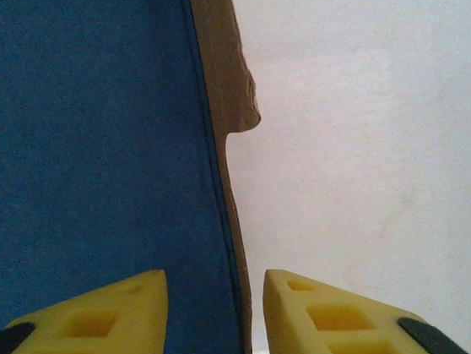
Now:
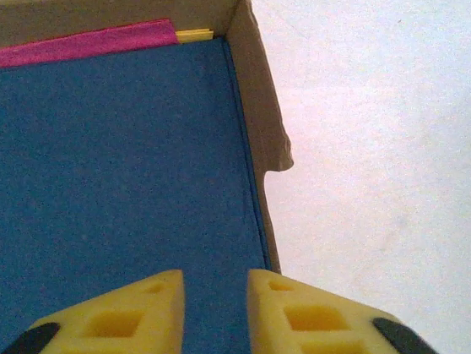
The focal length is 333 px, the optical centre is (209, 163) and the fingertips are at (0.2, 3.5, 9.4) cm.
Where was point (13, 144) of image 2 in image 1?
out of view
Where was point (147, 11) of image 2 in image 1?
out of view
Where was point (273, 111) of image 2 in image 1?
[231, 36]
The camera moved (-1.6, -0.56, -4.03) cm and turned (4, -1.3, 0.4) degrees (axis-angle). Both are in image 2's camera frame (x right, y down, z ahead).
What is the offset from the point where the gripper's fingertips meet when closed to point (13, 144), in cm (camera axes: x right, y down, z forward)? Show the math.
Same point in image 1: out of view, so can't triangulate
Depth by eye ≈ 13.7 cm
Right of the camera = (x − centre x) × depth ÷ focal length = (13 − 209) × 13.7 ÷ 333 = -8.1 cm
Down from the camera = (y − centre y) × depth ÷ focal length = (144 − 163) × 13.7 ÷ 333 = -0.8 cm
From the fingertips = (right, down, depth) − fingertips = (-8.1, -0.8, 13.7) − (0.2, 3.5, 9.4) = (-8.3, -4.3, 4.3) cm
Between the fingers? no
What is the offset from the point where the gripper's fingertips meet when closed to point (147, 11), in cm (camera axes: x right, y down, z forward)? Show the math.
Same point in image 1: out of view, so can't triangulate
Depth by eye ≈ 11.6 cm
Right of the camera = (x − centre x) × depth ÷ focal length = (147 − 209) × 11.6 ÷ 333 = -2.2 cm
Down from the camera = (y − centre y) × depth ÷ focal length = (11 − 163) × 11.6 ÷ 333 = -5.3 cm
From the fingertips = (right, down, depth) − fingertips = (-2.2, -5.3, 11.6) − (0.2, 3.5, 9.4) = (-2.4, -8.8, 2.2) cm
Between the fingers? no
